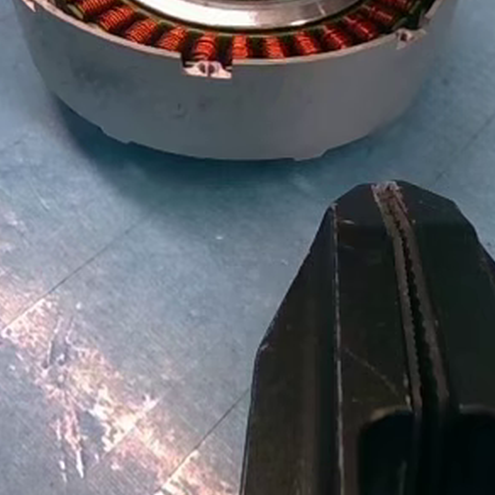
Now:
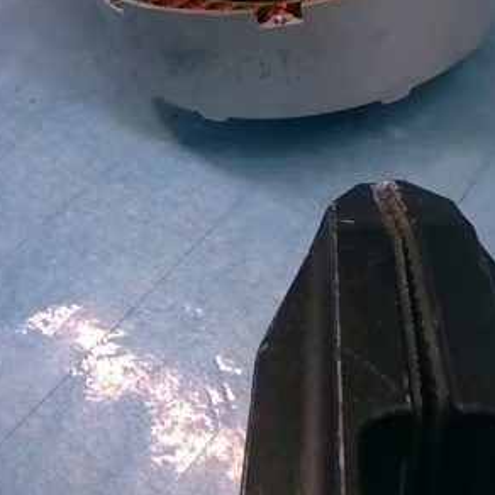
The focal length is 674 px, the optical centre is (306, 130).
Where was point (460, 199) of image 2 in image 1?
hidden
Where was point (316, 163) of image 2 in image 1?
[215, 201]
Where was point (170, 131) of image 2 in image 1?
[66, 128]
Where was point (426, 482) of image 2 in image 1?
on the gripper
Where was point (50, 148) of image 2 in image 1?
out of view
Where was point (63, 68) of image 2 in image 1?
out of view
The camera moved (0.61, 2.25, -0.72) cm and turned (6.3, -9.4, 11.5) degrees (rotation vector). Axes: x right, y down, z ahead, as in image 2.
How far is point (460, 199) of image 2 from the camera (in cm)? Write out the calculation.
Same point in image 1: hidden, so can't triangulate
Depth by eye ≈ 12.3 cm
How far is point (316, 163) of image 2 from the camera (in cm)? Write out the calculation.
Same point in image 1: (215, 201)
Lens distortion: small
Without the rotation = (215, 201) rotated by (-6.3, 9.4, -11.5) degrees = (348, 282)
Parallax in y = 282 - 163 = 119 px
Pixels from centre = 282 - 130 = 152 px
Depth = (focal length * move down - pixels from centre * move ahead) / parallax = (674 * 2.25 - 152 * (-0.72)) / 119 = (1516.5 - (-109.44)) / 119 = 1625.94 / 119 = 13.7 cm
